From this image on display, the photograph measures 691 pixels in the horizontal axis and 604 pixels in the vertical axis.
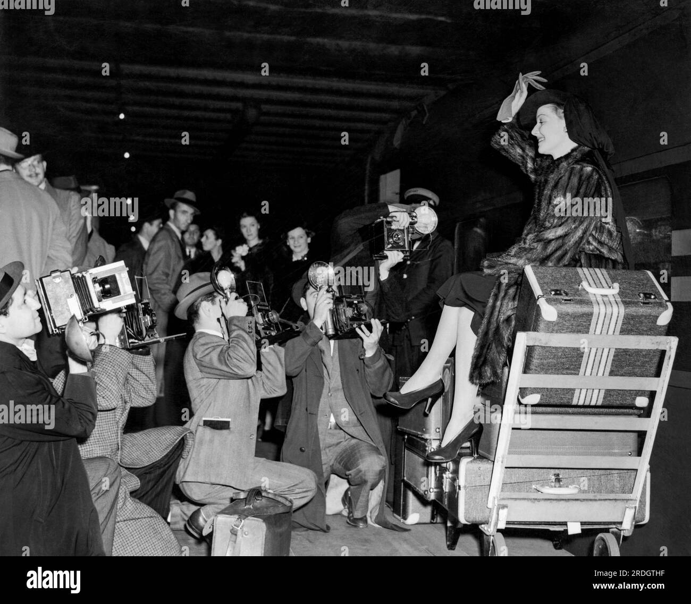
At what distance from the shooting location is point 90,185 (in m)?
6.87

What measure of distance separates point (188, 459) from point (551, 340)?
2.13 metres

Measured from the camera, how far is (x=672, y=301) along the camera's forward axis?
13.6 feet

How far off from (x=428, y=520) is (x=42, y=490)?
260cm

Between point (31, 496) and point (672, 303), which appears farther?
point (672, 303)

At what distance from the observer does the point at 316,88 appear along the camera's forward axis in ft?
21.5

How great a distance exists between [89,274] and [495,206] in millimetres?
3192

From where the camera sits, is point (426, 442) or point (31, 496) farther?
point (426, 442)

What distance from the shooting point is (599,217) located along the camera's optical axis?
3779 mm

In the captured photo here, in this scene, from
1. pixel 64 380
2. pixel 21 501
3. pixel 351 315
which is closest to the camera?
pixel 21 501

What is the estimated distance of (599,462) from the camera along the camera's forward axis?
3490 millimetres

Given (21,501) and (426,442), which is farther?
(426,442)

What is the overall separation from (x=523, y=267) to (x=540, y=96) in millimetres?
1084

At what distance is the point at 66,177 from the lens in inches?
247

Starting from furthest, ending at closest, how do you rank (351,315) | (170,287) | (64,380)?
(170,287)
(351,315)
(64,380)

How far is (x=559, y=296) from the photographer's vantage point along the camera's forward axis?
3252 mm

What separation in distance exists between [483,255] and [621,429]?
279 centimetres

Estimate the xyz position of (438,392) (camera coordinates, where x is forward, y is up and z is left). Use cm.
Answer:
(421, -51, -53)

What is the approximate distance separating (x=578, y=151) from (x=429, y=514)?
2525mm

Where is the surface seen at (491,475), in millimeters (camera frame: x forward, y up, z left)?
(3529, -824, -692)

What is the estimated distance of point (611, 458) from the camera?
3490 millimetres

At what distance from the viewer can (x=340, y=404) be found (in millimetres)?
4867
